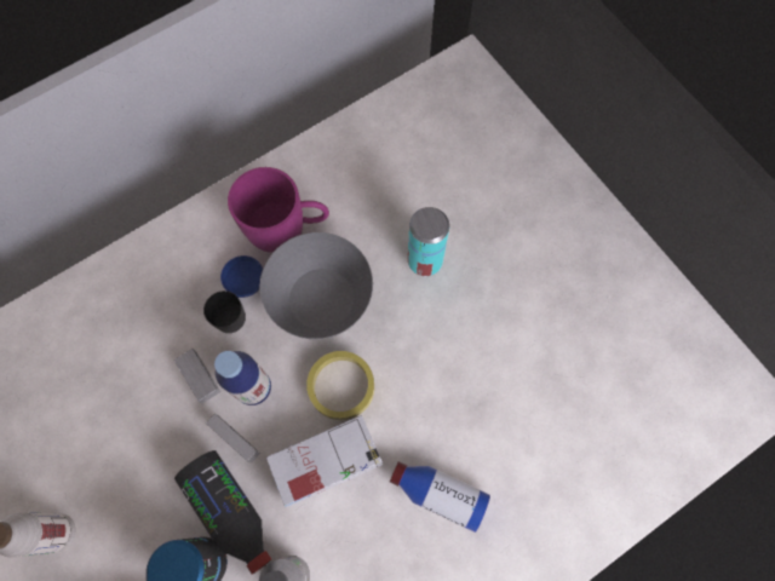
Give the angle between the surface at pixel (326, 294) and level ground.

0 degrees

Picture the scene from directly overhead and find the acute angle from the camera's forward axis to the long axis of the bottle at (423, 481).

64 degrees

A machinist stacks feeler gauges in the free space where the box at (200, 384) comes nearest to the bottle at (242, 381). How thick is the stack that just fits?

19 millimetres

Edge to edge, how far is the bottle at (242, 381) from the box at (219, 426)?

33 millimetres

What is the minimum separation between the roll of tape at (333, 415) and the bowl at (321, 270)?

24 millimetres

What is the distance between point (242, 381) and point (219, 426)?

112 millimetres

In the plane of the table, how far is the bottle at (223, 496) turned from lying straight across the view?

53 degrees

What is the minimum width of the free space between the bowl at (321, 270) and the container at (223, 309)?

35 millimetres

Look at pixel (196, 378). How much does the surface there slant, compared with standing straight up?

90 degrees

